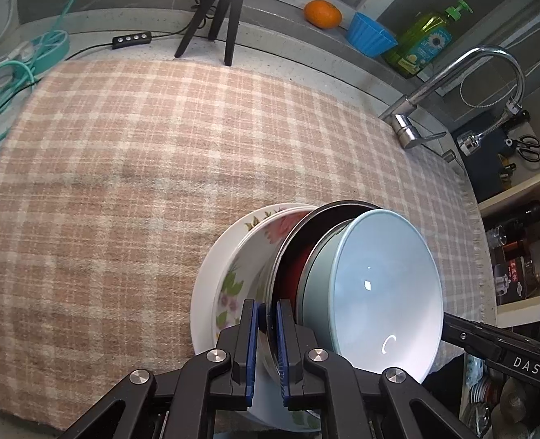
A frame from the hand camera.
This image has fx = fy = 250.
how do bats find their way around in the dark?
Most bats use echolocation, making high-pitched calls and listening for the echoes.
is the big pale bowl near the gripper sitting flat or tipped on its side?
tipped on its side
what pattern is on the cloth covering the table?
checked, brown and beige
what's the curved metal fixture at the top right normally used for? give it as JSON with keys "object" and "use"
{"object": "faucet", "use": "dispensing water at a sink"}
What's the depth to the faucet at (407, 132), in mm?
395 millimeters
